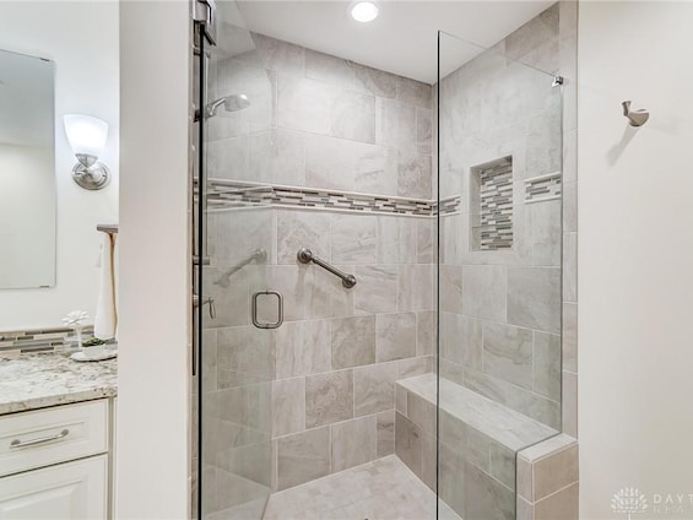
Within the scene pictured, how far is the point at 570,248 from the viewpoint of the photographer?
133 cm

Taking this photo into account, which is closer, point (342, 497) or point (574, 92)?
point (574, 92)

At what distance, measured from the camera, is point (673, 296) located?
1.04 m

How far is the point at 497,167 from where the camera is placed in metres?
1.32

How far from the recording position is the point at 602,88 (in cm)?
123

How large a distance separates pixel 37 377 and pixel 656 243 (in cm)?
230

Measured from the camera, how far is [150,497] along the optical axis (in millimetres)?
946

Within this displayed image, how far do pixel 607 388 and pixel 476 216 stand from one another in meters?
0.83

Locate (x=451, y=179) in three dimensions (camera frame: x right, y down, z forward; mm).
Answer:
(426, -323, 1274)

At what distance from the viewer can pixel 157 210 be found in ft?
3.11

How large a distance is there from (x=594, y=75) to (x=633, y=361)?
1.12m

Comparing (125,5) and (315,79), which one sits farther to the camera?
(315,79)

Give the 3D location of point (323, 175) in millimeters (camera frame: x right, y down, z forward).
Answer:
(-129, -474, 1809)

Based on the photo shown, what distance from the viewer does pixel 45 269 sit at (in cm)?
154

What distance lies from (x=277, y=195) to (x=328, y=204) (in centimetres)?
28

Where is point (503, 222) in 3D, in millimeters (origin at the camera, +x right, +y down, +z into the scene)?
(657, -156, 1317)

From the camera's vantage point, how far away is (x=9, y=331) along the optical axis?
1.46 metres

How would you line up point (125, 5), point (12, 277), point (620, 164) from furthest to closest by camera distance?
point (12, 277) → point (620, 164) → point (125, 5)

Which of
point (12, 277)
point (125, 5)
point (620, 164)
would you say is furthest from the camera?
point (12, 277)

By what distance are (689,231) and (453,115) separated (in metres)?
0.88

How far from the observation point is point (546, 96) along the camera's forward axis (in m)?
1.36

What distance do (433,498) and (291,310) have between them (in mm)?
1195
